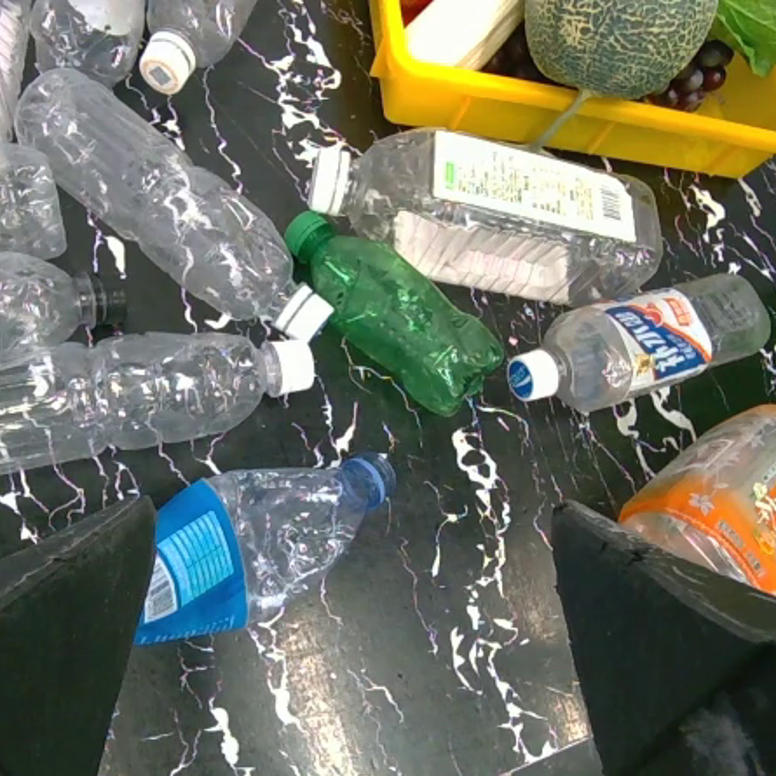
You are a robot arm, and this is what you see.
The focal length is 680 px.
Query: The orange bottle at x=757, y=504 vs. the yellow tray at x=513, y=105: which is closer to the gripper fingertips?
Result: orange bottle
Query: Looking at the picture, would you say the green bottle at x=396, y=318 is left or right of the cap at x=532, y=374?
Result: left
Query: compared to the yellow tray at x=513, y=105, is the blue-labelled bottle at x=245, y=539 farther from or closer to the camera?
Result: closer
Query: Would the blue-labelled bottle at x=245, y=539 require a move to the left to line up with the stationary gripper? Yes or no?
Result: No.
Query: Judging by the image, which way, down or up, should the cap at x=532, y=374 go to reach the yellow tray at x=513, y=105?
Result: up
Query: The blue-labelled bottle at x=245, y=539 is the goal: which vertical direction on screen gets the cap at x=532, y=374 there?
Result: down
